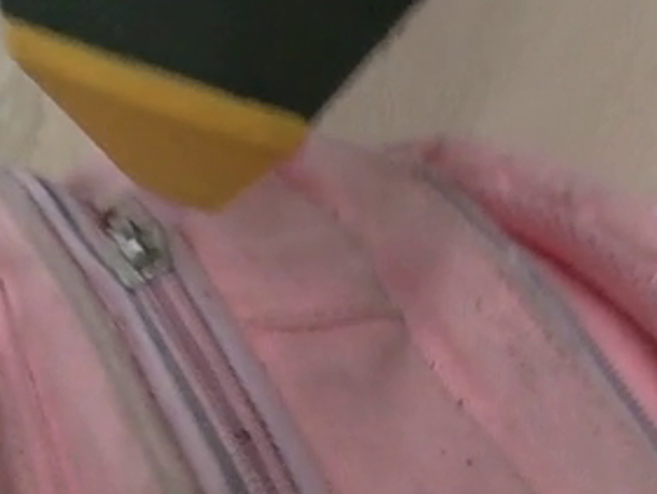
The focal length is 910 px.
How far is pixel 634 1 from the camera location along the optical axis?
314 mm

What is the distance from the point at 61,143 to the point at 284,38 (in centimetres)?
39.9

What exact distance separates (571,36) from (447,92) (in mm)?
50

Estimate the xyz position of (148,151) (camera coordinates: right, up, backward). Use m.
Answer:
(-0.023, 0.012, -0.118)

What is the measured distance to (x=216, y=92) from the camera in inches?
4.06

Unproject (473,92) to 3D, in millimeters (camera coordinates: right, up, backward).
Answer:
(54, 57, -336)

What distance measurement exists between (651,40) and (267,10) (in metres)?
0.242

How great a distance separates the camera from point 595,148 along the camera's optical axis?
0.974 ft

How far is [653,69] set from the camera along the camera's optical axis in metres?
0.297

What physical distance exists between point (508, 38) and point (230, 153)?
0.821ft

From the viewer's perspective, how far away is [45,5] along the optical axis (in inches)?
3.93

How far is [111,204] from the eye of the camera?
0.656ft

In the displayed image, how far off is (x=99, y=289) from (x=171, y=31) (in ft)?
0.323

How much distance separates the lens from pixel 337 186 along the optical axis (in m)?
0.199

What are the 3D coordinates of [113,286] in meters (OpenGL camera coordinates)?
(-0.043, -0.008, -0.187)

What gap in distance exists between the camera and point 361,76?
0.374 m

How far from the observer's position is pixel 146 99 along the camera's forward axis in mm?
104
